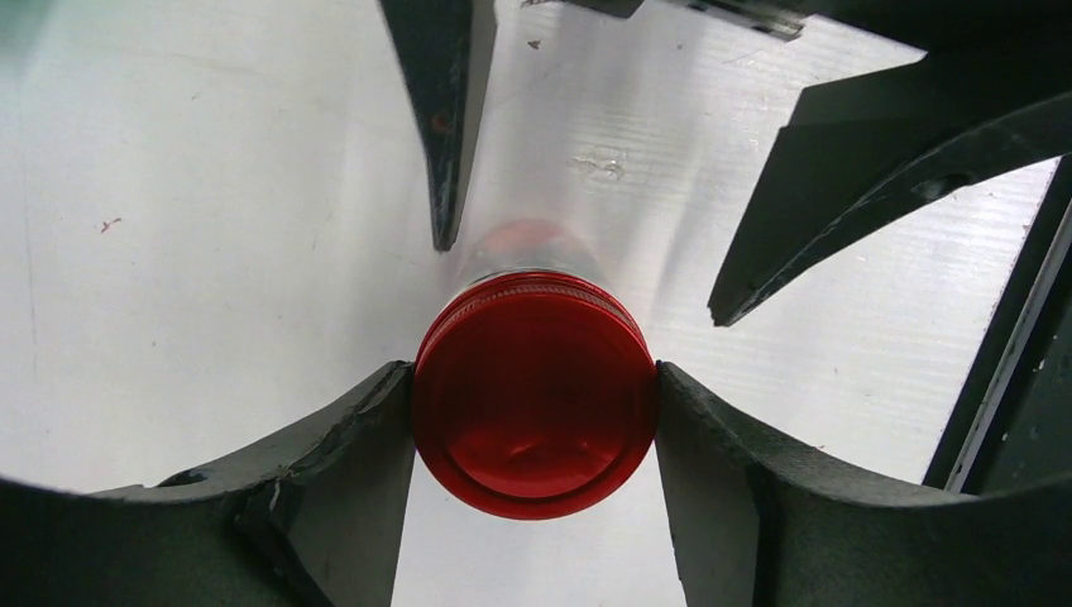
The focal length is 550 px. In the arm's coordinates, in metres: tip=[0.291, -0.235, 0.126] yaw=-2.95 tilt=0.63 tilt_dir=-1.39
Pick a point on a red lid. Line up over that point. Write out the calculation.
Red lid: at (534, 385)
Going straight down, the gripper lands at: (538, 376)
Offset right in the picture ≈ -0.001 m
Offset up in the picture ≈ 0.004 m
Picture right, in the arm's axes = (cos(yaw), sin(yaw)) = (cos(-2.95), sin(-2.95)) = (-0.982, -0.190)
Picture up, in the arm's axes = (-sin(yaw), cos(yaw)) = (0.190, -0.982)
Move = offset right × picture right + offset up × picture up = -0.001 × (-0.982, -0.190) + 0.004 × (0.190, -0.982) = (0.002, -0.004) m
New position = tip + move = (0.291, -0.235) + (0.002, -0.004) = (0.293, -0.239) m
Length of the move = √(0.002² + (-0.004)²) = 0.004 m
Already lined up (within 0.02 m)? 0.004 < 0.02, so yes
